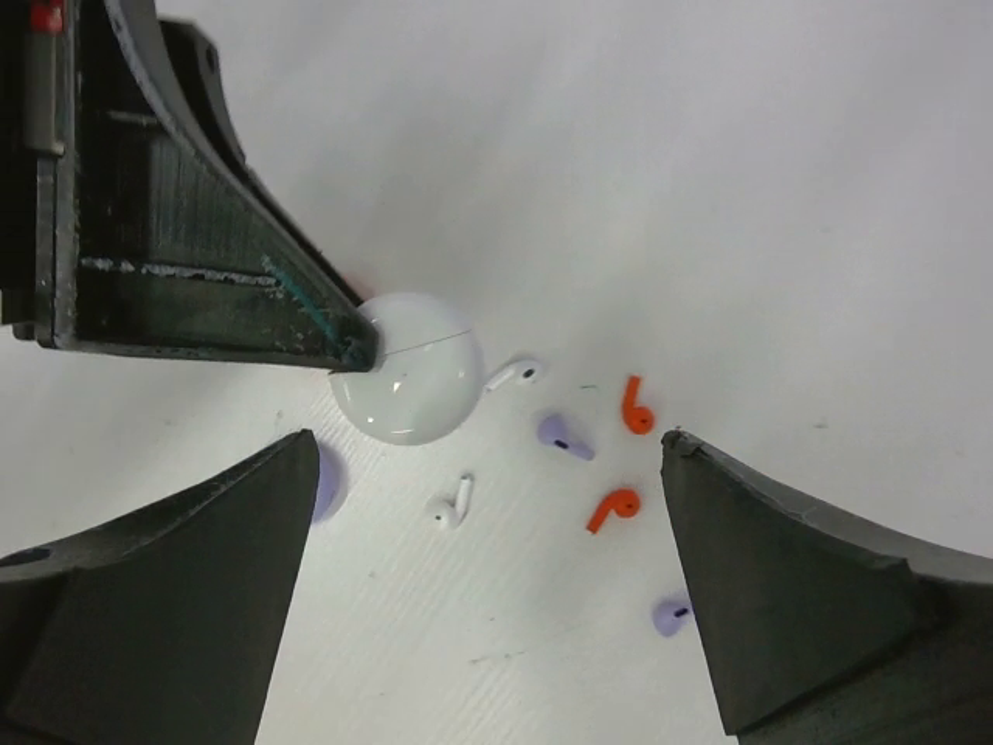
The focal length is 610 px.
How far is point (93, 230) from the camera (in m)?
0.153
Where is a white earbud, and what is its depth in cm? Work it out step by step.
Location: (446, 512)
Opposite edges: (434, 520), (470, 494)
Span in pixels = sqrt((470 - 434)**2 + (520 - 494)**2) = 44 px
Actual span ~ 2.4 cm
Depth = focal length * actual span / span in pixels = 610 * 2.4 / 44 = 33.3 cm
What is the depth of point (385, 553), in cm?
33.5
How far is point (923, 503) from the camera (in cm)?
31.3
